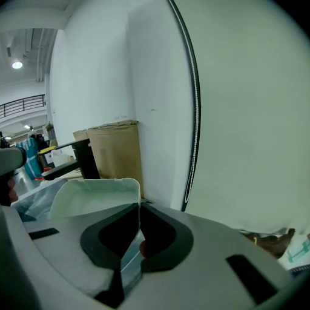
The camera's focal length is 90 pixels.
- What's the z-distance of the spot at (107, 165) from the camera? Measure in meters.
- 0.316 m
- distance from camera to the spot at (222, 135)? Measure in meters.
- 0.296 m
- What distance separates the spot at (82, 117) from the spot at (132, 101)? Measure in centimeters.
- 37.7 cm
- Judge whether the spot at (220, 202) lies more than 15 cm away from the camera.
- yes
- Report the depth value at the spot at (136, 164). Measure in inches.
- 9.4 in
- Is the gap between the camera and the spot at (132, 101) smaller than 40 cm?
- yes
